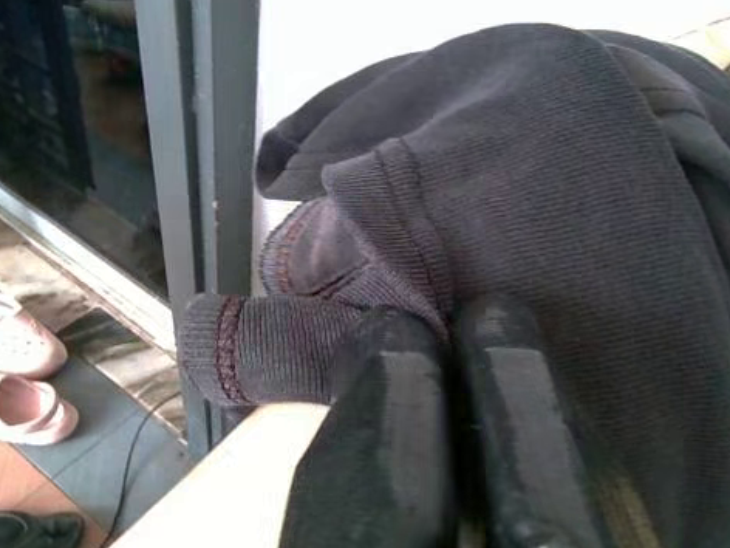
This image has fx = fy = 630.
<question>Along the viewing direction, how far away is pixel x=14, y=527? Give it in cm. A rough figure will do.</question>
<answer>103 centimetres</answer>
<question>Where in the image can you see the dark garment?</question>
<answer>x=588, y=232</answer>
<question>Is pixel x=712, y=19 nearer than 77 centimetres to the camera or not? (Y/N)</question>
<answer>Y</answer>
